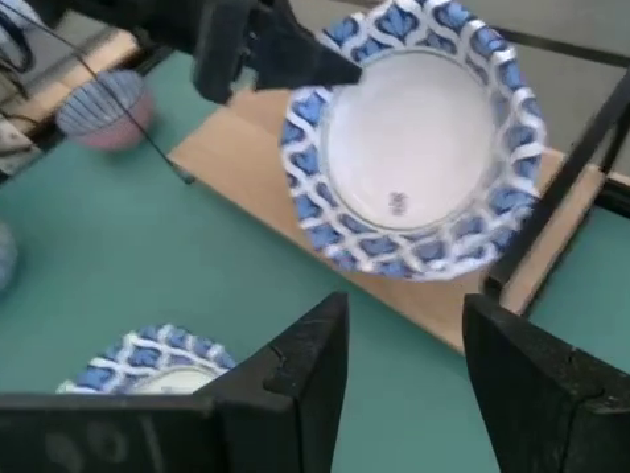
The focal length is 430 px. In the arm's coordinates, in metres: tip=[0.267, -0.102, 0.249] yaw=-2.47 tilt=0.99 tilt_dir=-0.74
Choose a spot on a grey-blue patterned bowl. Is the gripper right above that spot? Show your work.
Grey-blue patterned bowl: pixel (164, 361)
Spot straight below the gripper: (462, 459)
Error right in the picture ≈ -0.247 m
Error up in the picture ≈ 0.079 m
Picture right, in the arm's axes = (cos(yaw), sin(yaw)) = (cos(-2.47), sin(-2.47)) = (-0.783, -0.622)
Picture up, in the arm's axes = (-sin(yaw), cos(yaw)) = (0.622, -0.783)
Move = error right × picture right + error up × picture up = -0.247 × (-0.783, -0.622) + 0.079 × (0.622, -0.783) = (0.243, 0.092) m
Goal = tip + move = (0.267, -0.102) + (0.243, 0.092) = (0.510, -0.010) m
Distance to move = √(0.243² + 0.092²) = 0.260 m
Lined up (within 0.02 m)? 0.260 ≥ 0.02, so no
